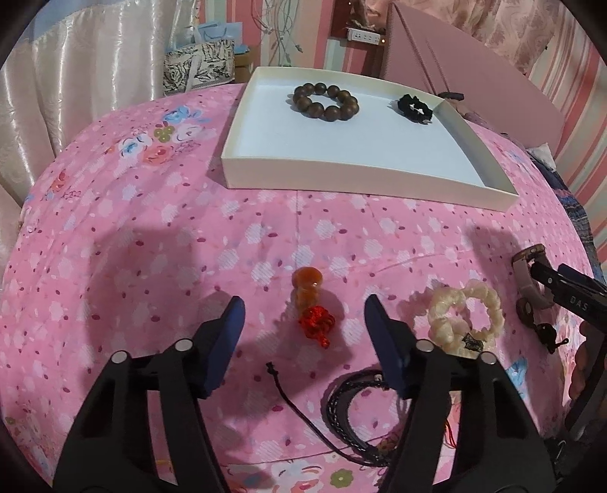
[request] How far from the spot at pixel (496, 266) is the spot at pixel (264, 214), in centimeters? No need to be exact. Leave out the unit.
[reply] 22
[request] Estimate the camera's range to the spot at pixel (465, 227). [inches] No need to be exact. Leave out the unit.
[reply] 8
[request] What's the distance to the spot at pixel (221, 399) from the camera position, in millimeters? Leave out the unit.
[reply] 104
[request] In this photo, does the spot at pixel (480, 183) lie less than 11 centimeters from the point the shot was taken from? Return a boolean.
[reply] false
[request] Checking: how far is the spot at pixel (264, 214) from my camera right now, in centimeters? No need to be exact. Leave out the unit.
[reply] 18
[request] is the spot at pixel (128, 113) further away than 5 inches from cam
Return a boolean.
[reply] true
